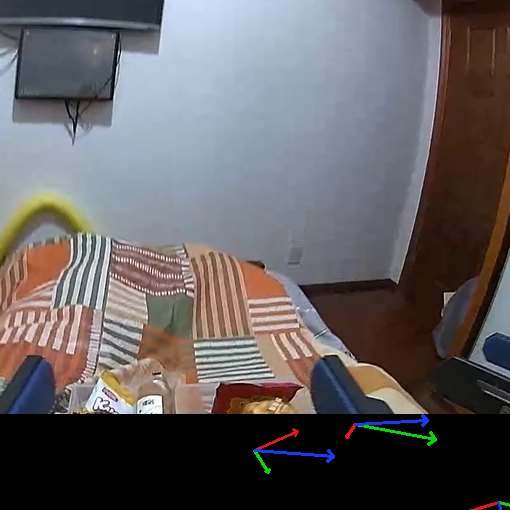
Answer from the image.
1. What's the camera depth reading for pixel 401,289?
8.0 ft
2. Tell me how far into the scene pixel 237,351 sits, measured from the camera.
2.3 ft
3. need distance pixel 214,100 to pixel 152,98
0.9 ft
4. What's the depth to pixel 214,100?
5.6 ft
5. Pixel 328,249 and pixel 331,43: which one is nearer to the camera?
pixel 331,43
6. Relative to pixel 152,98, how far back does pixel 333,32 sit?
1.1 ft
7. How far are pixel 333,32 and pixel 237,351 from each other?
5.8 ft
